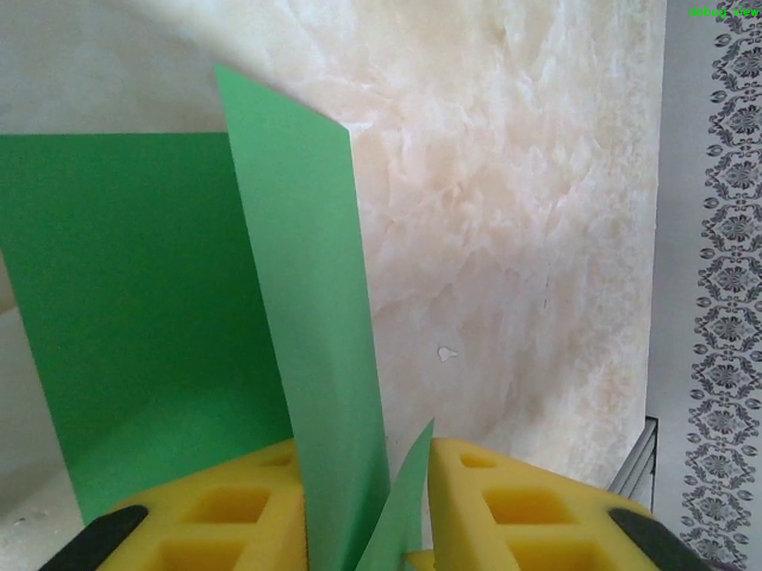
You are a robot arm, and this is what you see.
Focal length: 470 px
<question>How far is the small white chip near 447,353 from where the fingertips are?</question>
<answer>around 4.6 in</answer>
